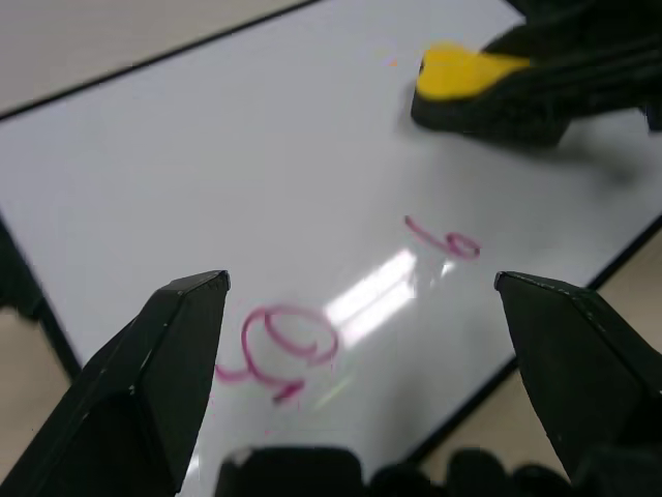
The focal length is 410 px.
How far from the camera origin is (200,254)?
0.484ft

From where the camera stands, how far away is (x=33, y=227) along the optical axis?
5.71 inches

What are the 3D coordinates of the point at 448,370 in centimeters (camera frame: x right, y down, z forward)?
(4.0, 4.1, 13.9)

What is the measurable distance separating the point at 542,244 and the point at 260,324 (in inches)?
4.60

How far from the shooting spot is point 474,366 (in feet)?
0.458

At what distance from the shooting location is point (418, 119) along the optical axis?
0.609 feet

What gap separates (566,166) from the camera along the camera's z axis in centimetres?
18.5

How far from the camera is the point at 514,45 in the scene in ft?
0.573

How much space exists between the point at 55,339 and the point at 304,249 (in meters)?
0.087

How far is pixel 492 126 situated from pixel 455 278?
0.072 m

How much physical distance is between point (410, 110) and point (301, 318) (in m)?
0.113

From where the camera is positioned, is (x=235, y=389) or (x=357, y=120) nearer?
(x=235, y=389)

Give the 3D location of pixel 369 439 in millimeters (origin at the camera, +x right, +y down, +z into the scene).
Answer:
(12, 59, 127)

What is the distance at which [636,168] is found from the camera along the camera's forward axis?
18.7 centimetres

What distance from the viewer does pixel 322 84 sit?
0.192 metres

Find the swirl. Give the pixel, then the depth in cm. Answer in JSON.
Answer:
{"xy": [284, 342], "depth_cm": 13.8}
